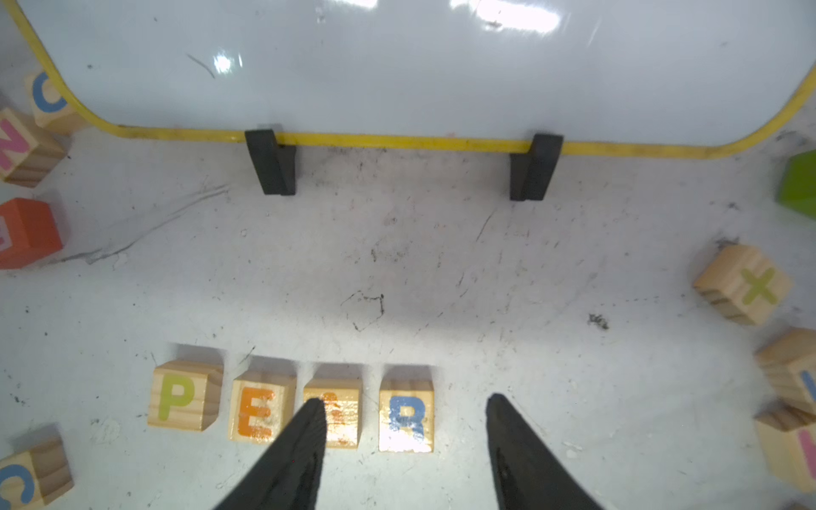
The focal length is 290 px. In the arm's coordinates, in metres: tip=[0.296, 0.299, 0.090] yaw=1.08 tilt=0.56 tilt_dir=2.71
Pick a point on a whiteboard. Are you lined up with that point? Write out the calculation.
Whiteboard: pixel (621, 71)
Where the gripper would land: (409, 354)
Error right in the picture ≈ 0.092 m
Error up in the picture ≈ 0.124 m
Picture right, in the arm's axes = (cos(yaw), sin(yaw)) = (cos(1.08), sin(1.08)) = (0.471, 0.882)
Picture up, in the arm's axes = (-sin(yaw), cos(yaw)) = (-0.882, 0.471)
Move = error right · picture right + error up · picture up = 0.092 · (0.471, 0.882) + 0.124 · (-0.882, 0.471) = (-0.066, 0.140) m
Goal = tip + move = (0.296, 0.299) + (-0.066, 0.140) = (0.230, 0.439) m
Length of the move = √((-0.066)² + 0.140²) = 0.155 m
Lined up (within 0.02 m)? 0.155 ≥ 0.02, so no
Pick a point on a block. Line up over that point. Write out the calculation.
Block: pixel (185, 392)
Where the gripper would land: (409, 354)
Error right in the picture ≈ -0.120 m
Error up in the picture ≈ -0.017 m
Picture right, in the arm's axes = (cos(yaw), sin(yaw)) = (cos(1.08), sin(1.08)) = (0.471, 0.882)
Picture up, in the arm's axes = (-sin(yaw), cos(yaw)) = (-0.882, 0.471)
Move = error right · picture right + error up · picture up = -0.120 · (0.471, 0.882) + (-0.017) · (-0.882, 0.471) = (-0.042, -0.114) m
Goal = tip + move = (0.296, 0.299) + (-0.042, -0.114) = (0.254, 0.185) m
Length of the move = √((-0.042)² + (-0.114)²) = 0.121 m
Lined up to begin with (within 0.02 m)? 0.121 ≥ 0.02, so no
